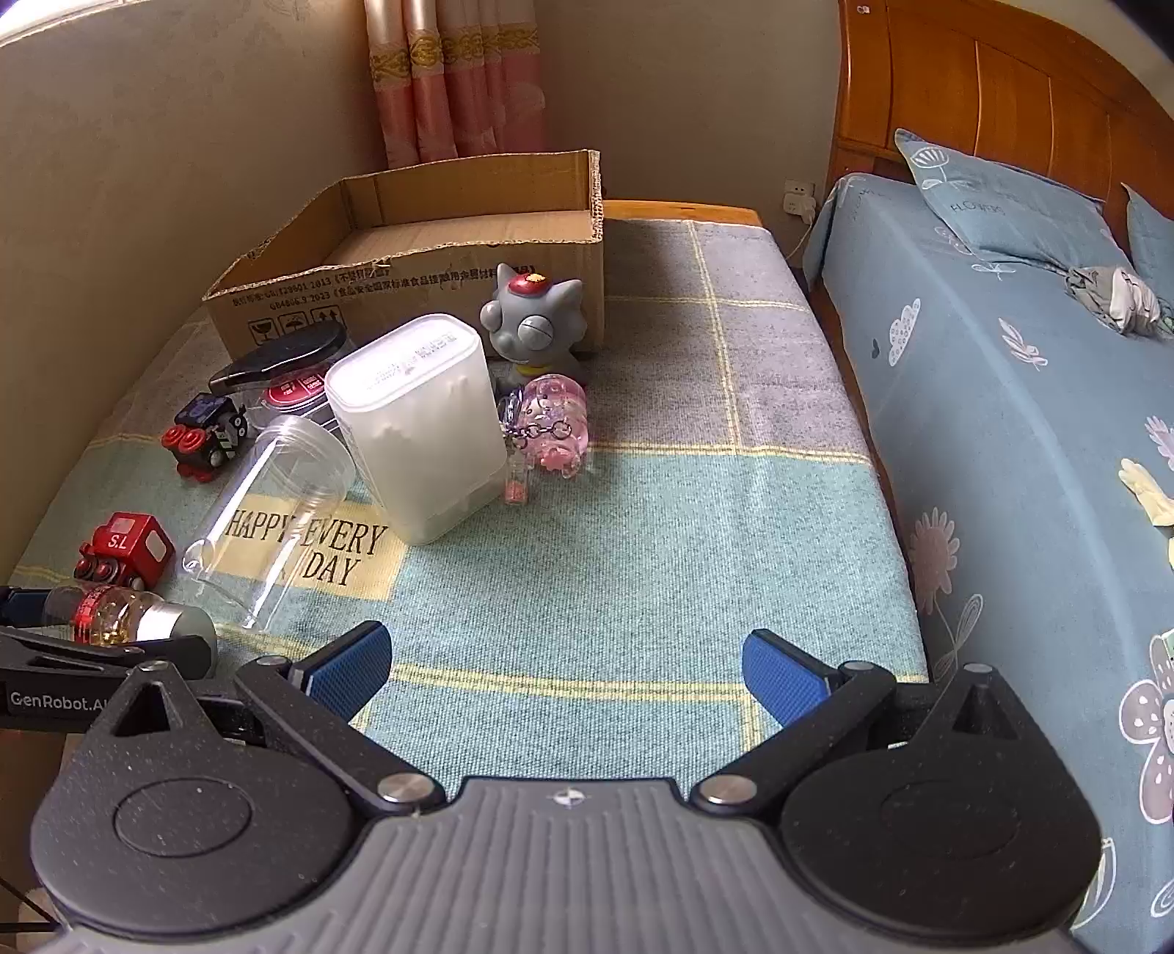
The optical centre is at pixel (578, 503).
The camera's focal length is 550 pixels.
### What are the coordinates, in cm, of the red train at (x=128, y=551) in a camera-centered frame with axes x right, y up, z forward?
(-22.7, -2.5, 21.6)

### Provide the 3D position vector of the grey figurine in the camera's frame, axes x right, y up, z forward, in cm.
(-1.7, 8.9, 25.6)

